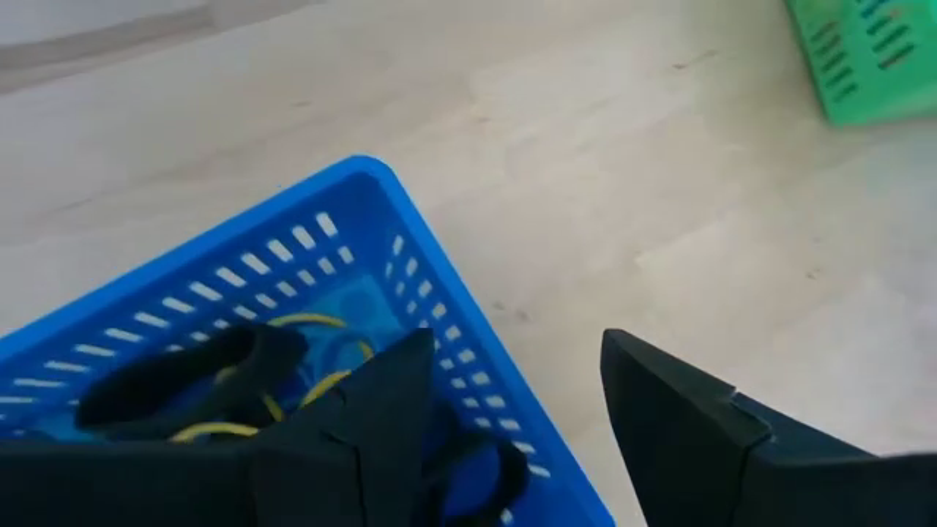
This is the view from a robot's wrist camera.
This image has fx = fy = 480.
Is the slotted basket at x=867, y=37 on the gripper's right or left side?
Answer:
Right, as far as I can tell.
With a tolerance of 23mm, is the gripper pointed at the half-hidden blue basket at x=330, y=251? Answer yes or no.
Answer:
no
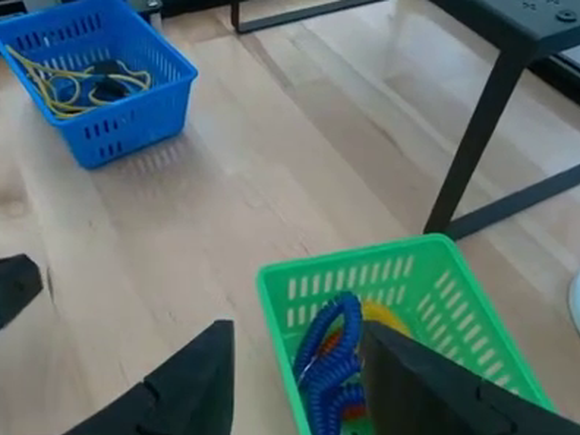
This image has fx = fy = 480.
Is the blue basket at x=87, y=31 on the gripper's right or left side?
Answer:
Left, as far as I can tell.
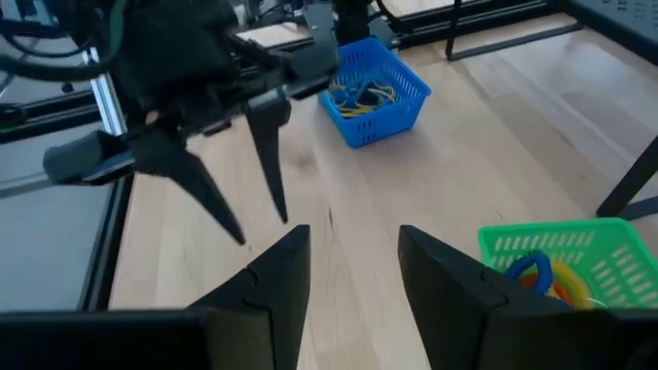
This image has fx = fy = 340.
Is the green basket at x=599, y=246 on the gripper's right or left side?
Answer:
Right, as far as I can tell.
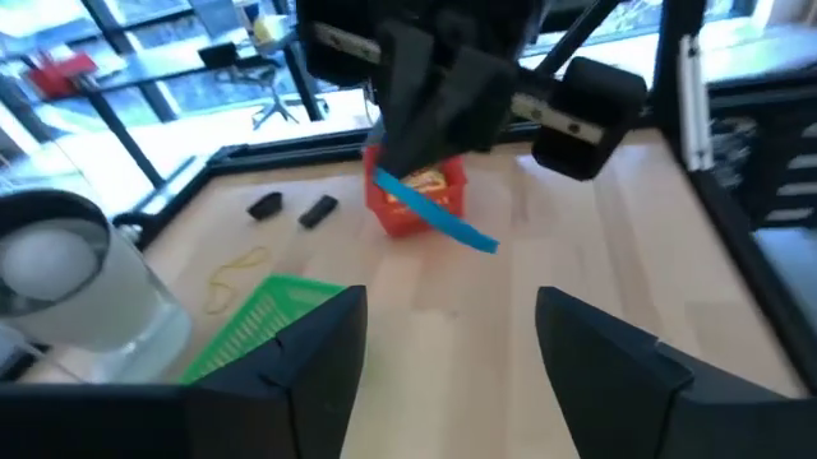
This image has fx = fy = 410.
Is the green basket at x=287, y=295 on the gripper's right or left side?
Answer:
Left, as far as I can tell.
